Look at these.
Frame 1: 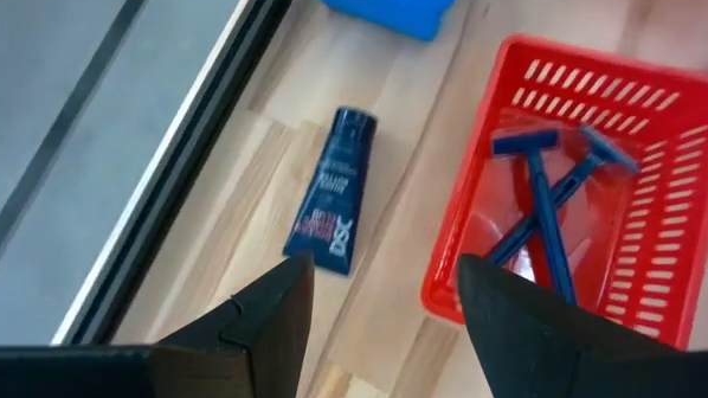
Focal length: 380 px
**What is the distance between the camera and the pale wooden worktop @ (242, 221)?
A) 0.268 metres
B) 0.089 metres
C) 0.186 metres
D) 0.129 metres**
A) 0.268 metres

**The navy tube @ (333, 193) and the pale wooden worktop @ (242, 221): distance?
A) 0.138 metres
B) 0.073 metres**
B) 0.073 metres

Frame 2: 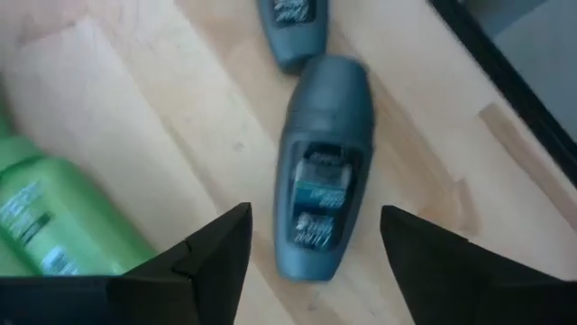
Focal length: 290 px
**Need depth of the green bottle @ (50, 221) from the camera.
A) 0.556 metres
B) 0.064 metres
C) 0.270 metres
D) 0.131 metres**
D) 0.131 metres

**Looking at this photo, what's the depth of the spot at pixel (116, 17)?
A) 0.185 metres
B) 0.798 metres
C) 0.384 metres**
A) 0.185 metres

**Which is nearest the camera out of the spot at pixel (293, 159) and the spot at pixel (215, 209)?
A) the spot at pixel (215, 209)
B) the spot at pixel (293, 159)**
B) the spot at pixel (293, 159)

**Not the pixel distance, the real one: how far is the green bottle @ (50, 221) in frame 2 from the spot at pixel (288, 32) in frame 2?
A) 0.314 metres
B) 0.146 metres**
B) 0.146 metres

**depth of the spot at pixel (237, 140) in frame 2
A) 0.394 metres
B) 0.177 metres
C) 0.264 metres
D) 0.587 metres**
B) 0.177 metres

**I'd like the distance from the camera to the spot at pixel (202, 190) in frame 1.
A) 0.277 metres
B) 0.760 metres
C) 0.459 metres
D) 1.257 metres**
A) 0.277 metres

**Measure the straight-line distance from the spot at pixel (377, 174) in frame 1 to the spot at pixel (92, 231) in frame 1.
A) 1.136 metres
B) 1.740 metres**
A) 1.136 metres

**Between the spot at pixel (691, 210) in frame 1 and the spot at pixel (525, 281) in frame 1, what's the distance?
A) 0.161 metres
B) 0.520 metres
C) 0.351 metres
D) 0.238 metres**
A) 0.161 metres

